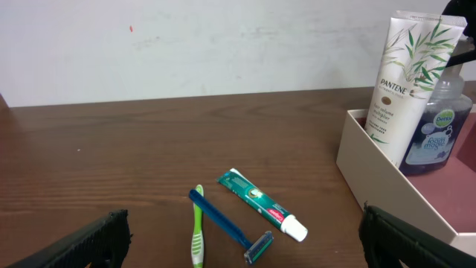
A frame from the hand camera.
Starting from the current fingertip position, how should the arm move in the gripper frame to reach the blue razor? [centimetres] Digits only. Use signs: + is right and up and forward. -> [1.7, -14.2, 9.9]
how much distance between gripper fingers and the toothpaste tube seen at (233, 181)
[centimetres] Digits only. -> 23.6
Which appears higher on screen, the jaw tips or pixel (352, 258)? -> the jaw tips
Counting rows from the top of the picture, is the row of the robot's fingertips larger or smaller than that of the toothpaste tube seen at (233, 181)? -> larger
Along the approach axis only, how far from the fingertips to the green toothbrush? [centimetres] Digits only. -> 10.9
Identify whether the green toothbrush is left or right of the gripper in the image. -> left
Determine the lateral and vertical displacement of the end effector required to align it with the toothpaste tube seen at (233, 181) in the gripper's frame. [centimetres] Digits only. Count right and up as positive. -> [-0.8, -13.0]
